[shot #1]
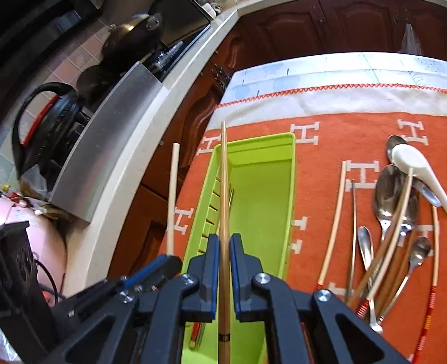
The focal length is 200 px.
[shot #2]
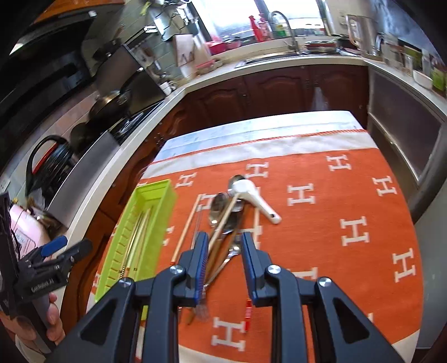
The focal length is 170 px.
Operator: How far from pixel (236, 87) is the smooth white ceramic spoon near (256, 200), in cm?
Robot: about 79.6cm
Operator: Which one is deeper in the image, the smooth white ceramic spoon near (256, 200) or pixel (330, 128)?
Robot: pixel (330, 128)
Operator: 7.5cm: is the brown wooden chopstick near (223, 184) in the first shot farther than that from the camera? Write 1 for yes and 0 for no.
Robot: 1
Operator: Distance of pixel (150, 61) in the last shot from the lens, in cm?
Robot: about 81.1cm
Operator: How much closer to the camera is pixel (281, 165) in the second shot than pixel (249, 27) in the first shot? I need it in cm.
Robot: 35.5cm
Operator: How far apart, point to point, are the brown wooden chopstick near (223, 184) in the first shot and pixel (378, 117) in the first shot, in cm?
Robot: about 25.2cm
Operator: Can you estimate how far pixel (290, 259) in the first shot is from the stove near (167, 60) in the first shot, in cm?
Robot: about 65.7cm
